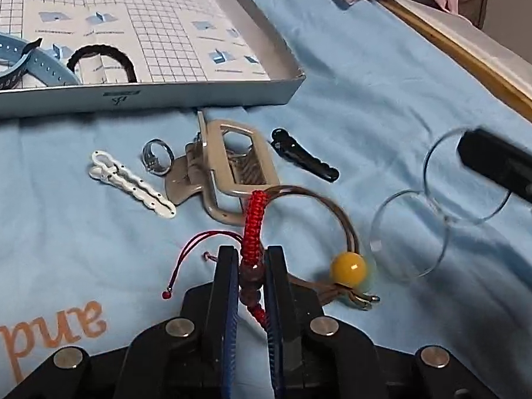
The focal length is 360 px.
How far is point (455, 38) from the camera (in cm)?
48.1
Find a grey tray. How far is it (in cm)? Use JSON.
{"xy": [67, 109], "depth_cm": 19.7}
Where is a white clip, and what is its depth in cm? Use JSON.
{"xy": [132, 182], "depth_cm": 19.0}
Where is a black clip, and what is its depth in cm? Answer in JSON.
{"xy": [305, 156], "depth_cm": 24.0}
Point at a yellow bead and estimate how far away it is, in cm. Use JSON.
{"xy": [349, 267], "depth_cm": 16.1}
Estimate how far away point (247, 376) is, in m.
0.124
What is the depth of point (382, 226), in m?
0.208
